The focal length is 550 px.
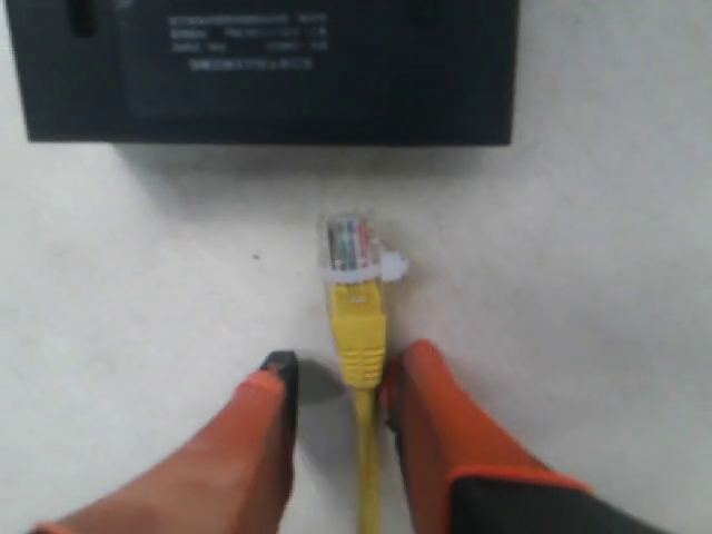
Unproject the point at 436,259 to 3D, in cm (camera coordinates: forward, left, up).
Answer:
(11.7, -1.8, -0.3)

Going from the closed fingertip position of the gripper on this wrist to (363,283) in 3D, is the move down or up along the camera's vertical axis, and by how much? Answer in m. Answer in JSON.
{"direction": "up", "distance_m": 0.024}

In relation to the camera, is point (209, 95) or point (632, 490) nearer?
point (209, 95)

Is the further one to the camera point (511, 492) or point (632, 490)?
point (632, 490)

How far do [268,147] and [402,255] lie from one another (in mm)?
36

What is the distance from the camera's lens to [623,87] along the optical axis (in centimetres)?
10.3

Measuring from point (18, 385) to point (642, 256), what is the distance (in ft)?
0.488

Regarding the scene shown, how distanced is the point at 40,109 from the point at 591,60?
0.318 ft

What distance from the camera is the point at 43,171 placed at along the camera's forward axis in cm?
12.2

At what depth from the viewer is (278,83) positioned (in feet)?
0.282

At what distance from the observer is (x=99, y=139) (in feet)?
0.303

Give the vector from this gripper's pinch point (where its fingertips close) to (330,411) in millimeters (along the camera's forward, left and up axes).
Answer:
(10, 5, -7)

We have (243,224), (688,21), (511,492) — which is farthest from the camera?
(243,224)

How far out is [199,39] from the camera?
85 millimetres

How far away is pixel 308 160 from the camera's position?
114 mm

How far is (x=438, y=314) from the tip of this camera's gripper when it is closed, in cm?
2.5

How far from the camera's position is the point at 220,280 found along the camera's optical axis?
12.4 cm

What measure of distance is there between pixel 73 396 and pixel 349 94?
106 mm

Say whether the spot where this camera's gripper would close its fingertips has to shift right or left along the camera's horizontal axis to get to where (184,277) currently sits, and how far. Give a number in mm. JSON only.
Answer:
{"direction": "left", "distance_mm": 38}

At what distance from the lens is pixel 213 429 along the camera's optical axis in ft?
0.272

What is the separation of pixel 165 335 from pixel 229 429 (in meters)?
0.054

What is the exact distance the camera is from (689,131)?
0.341ft

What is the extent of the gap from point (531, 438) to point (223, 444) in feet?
0.255

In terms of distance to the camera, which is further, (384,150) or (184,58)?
(384,150)

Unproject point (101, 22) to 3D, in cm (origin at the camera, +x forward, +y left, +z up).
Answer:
(8.6, 3.9, 3.5)

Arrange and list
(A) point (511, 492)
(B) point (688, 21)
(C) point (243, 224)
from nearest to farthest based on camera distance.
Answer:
1. (A) point (511, 492)
2. (B) point (688, 21)
3. (C) point (243, 224)

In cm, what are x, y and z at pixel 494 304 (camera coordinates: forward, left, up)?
(11.8, -3.0, -1.3)
